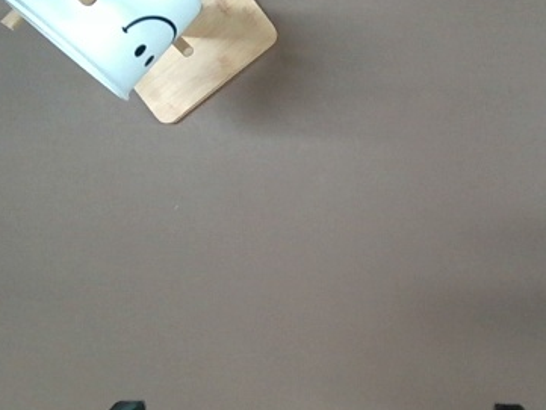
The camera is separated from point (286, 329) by 26.2 inches.
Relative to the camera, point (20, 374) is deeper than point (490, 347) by 4.3 inches.
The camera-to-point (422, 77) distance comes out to 24.1 inches.
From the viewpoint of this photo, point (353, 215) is 25.2 inches away.
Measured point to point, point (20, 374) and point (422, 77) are 22.7 inches apart.
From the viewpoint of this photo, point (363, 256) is 25.3 inches away.
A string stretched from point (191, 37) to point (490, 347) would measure 18.5 inches.
